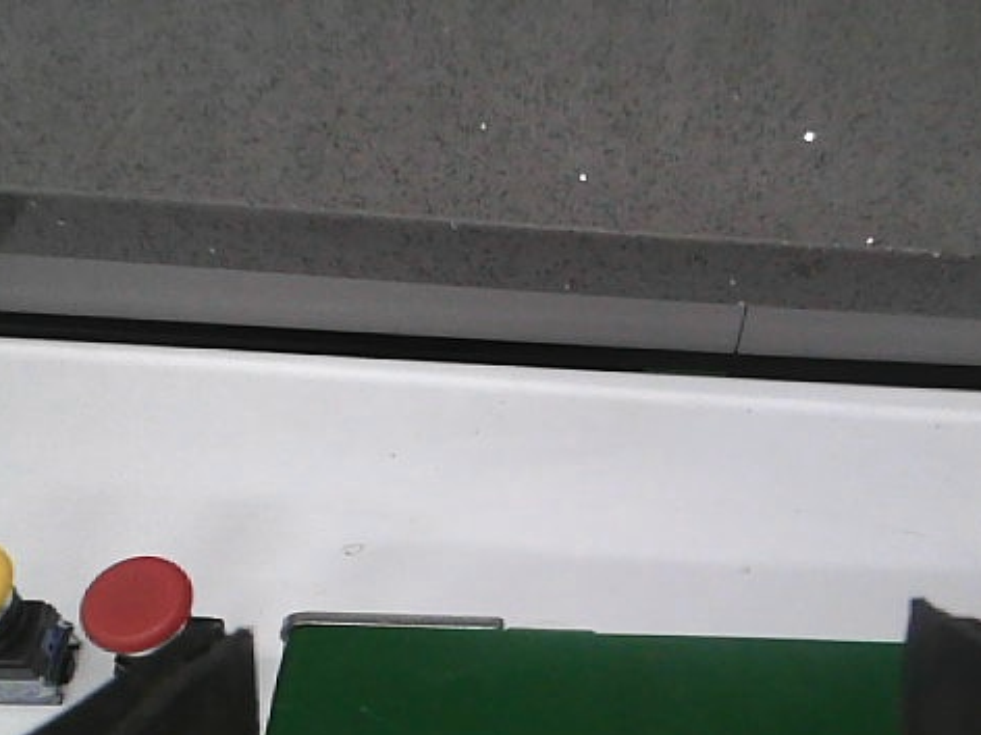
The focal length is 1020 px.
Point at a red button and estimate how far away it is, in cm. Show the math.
Position in the image: (140, 601)
Opposite edges: (82, 605), (190, 605)
Span in pixels = 190 - 82 = 108 px
Actual span ~ 3.8 cm
Distance = focal length * actual span / span in pixels = 1020 * 3.8 / 108 = 35.9 cm
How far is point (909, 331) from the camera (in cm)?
51.1
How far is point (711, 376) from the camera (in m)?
0.539
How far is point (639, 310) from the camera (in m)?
0.507
